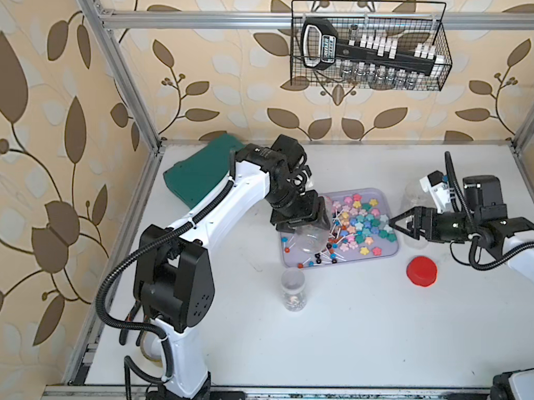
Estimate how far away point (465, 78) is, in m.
1.081
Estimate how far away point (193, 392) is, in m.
0.638
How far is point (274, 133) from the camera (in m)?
1.231
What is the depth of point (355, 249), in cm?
97.7
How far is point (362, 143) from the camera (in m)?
1.259
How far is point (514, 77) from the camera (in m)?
1.076
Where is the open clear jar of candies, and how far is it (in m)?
(293, 281), 0.846 m
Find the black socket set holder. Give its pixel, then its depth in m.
(377, 59), 0.846 m
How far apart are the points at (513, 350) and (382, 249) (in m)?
0.355
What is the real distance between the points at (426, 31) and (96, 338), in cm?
105.6
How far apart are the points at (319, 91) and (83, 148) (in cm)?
62.8
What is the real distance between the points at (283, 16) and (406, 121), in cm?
49.7
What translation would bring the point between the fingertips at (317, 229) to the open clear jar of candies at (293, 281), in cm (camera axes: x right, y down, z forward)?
-5.3, 11.5, -0.6
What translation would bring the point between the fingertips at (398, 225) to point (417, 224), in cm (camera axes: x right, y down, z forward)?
1.7, -1.3, -9.4
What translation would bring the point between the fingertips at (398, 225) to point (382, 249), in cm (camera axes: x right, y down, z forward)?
-1.2, 7.6, 12.7
